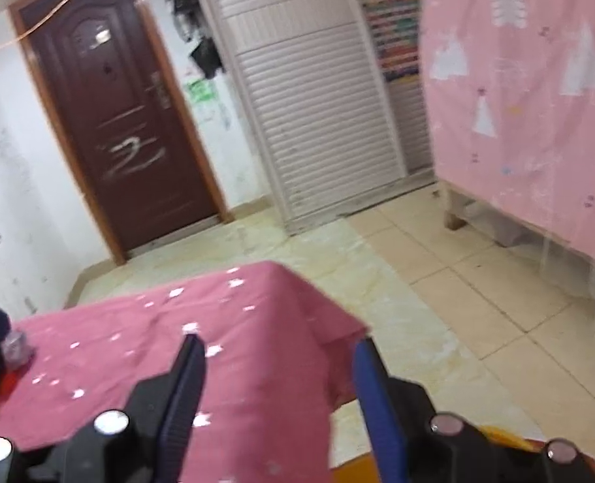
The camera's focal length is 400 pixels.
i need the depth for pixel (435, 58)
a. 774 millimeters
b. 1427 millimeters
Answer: b
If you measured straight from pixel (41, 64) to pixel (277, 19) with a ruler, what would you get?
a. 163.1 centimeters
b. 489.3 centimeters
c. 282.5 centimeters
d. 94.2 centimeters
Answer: a
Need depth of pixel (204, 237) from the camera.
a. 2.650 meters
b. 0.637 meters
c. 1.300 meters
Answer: a
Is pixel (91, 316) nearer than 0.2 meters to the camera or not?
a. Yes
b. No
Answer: b
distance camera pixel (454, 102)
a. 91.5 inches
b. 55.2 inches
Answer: b
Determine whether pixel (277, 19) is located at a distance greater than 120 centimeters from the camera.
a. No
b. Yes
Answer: b
